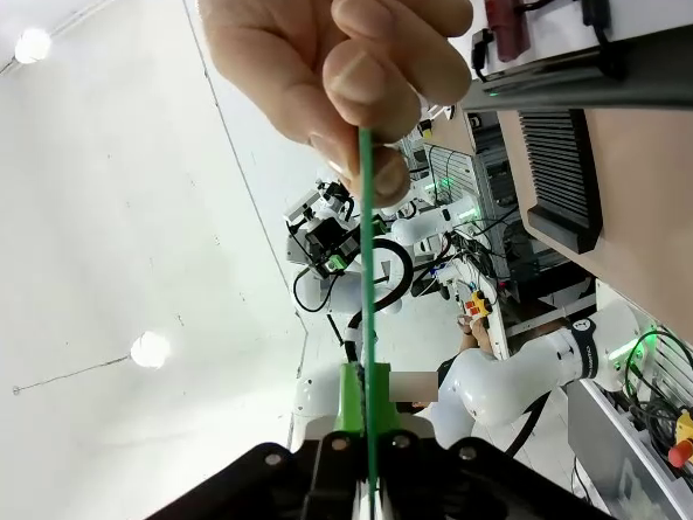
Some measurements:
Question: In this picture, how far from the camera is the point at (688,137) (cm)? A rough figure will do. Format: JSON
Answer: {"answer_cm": 29}

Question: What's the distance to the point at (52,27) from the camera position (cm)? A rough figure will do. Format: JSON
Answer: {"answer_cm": 341}

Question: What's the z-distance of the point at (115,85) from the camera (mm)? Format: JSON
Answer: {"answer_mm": 4080}

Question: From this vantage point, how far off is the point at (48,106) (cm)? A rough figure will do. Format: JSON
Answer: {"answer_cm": 396}

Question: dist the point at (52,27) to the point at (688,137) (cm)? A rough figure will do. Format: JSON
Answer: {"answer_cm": 547}

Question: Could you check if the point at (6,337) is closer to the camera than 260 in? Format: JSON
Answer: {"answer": true}

